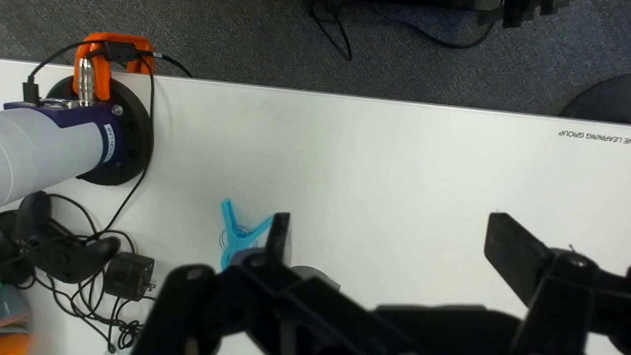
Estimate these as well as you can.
> Looking at this photo, is the surface at x=469, y=313 or the surface at x=89, y=218 farther from where the picture was taken?
The surface at x=89, y=218.
> Looking at this photo, is the surface at x=164, y=223 or the surface at x=611, y=72 farther from where the picture was taken?
The surface at x=611, y=72.
> Looking at this photo, is the surface at x=109, y=22 or the surface at x=412, y=158 farther from where the picture was taken?
The surface at x=109, y=22.
> please estimate depth for the surface at x=392, y=83
Roughly 1.238 m.
> Between the surface at x=392, y=83 and the surface at x=611, y=72, what's the distance?
Roughly 0.700 m.
> Determine the distance from the surface at x=164, y=223 to the surface at x=469, y=313.
Roughly 0.541 m.
> Estimate how far the surface at x=412, y=158 lies from the surface at x=89, y=218 in the physical scene.
Roughly 0.500 m.
